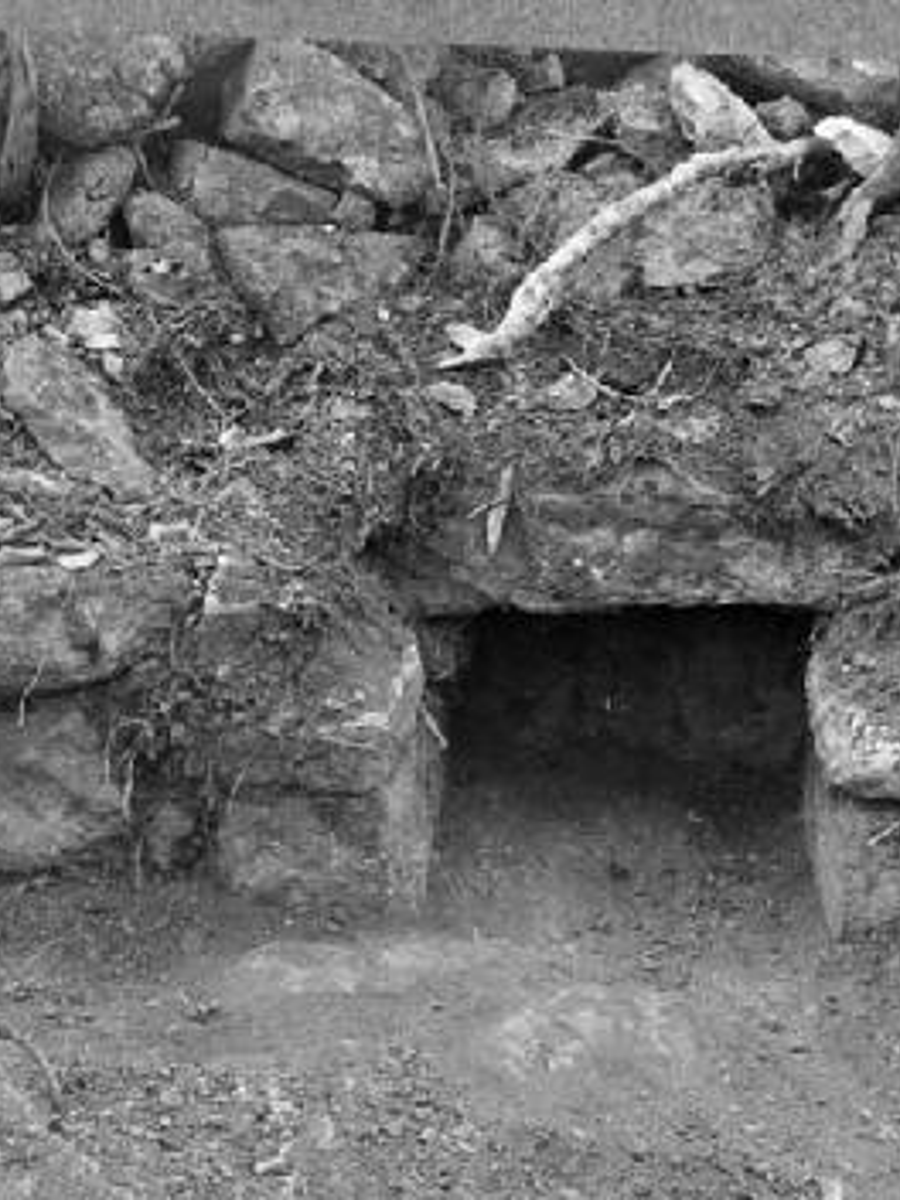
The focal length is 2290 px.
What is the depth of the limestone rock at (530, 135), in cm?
455.9
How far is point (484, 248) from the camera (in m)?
4.457
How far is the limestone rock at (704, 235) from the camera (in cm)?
443.8
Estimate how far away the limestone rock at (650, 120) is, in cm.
455.1
